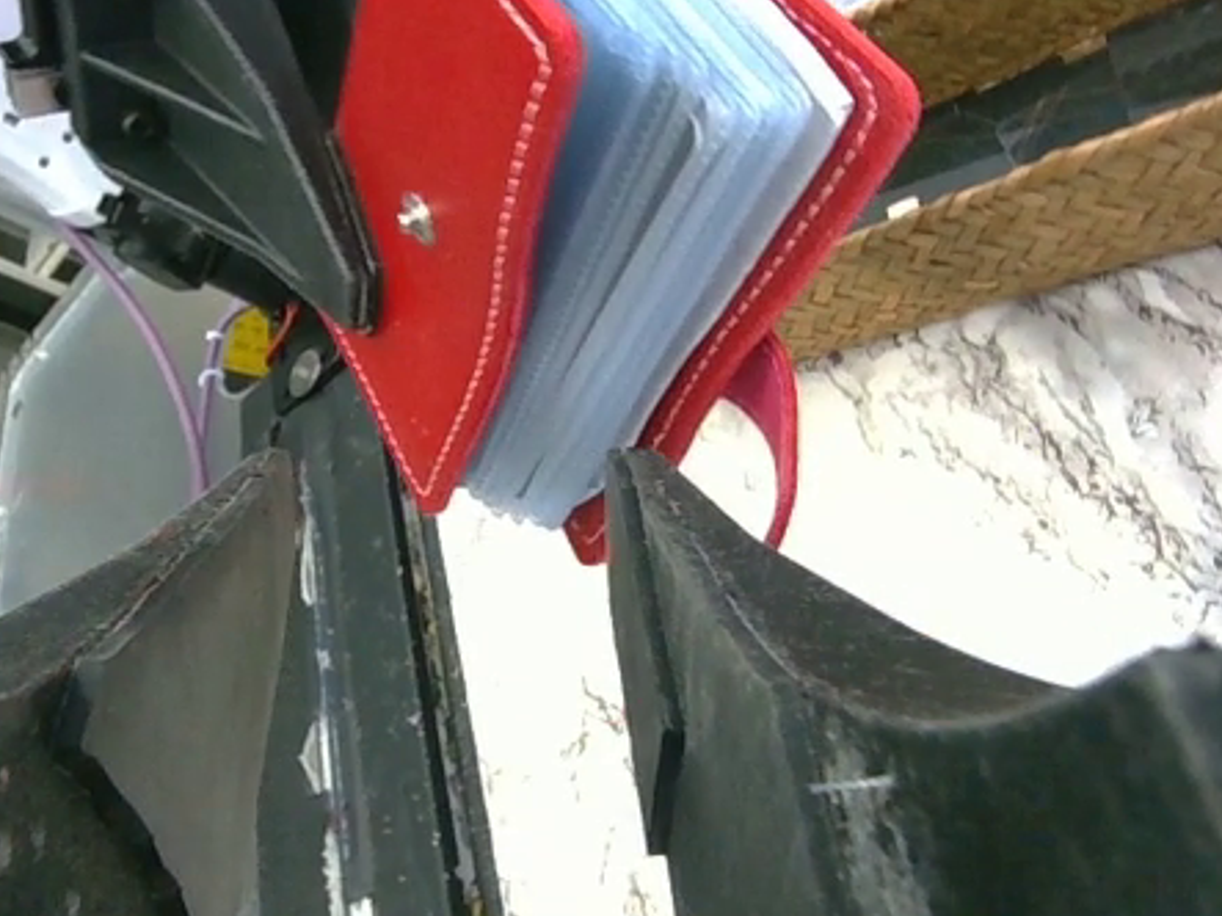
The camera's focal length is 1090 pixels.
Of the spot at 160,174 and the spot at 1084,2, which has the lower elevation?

The spot at 1084,2

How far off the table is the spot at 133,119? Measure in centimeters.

About 25.3 cm

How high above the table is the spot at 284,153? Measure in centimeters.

About 24.1 cm

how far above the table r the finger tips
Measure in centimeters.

About 22.2 cm

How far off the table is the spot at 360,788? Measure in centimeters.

About 0.0 cm

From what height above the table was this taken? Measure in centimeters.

About 31.2 cm

